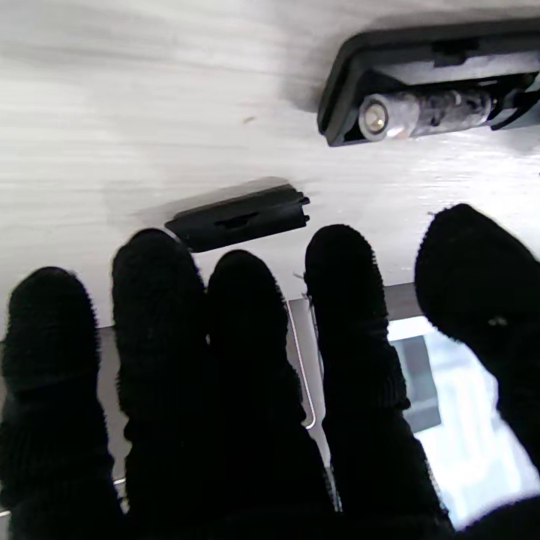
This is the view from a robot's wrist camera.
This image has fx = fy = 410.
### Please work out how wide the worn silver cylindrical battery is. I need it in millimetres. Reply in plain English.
The breadth of the worn silver cylindrical battery is about 10 mm.

